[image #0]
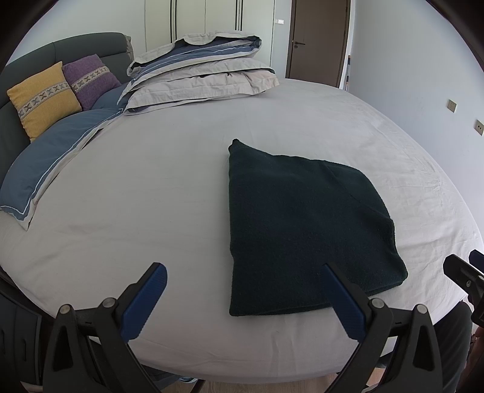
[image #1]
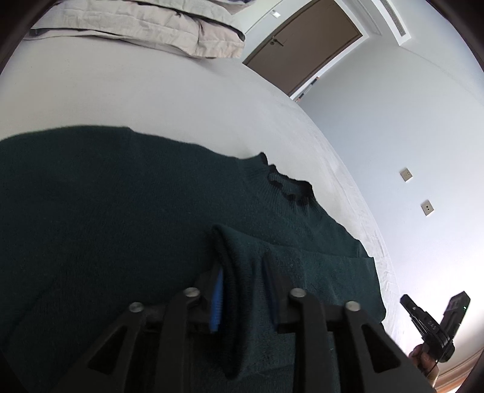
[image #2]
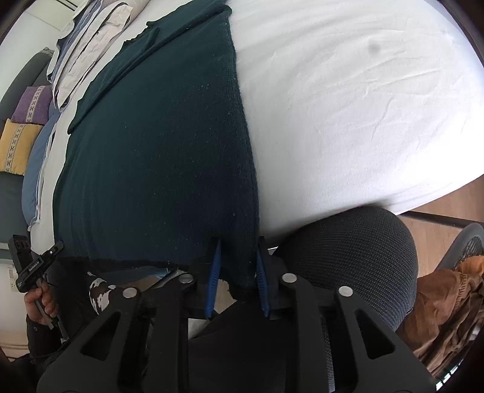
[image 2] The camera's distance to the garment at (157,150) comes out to 6.0 inches.
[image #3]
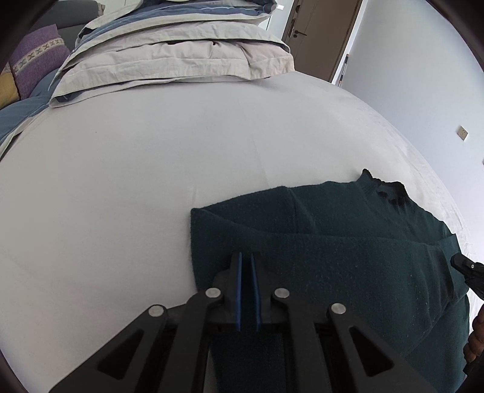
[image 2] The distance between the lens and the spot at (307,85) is 4.2 inches.
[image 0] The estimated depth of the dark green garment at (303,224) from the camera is 8.6 inches.
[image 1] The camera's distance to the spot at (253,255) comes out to 4.8 inches.
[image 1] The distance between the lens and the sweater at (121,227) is 3.3 inches.
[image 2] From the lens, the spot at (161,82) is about 6.9 inches away.
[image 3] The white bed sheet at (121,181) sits 5.8 inches from the camera.
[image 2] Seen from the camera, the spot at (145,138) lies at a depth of 6.4 inches.
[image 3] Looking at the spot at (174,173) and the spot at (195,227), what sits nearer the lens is the spot at (195,227).
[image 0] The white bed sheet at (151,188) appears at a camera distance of 12.2 inches.
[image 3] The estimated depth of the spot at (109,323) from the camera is 3.1 inches.
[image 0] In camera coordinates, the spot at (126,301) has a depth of 2.6 inches.
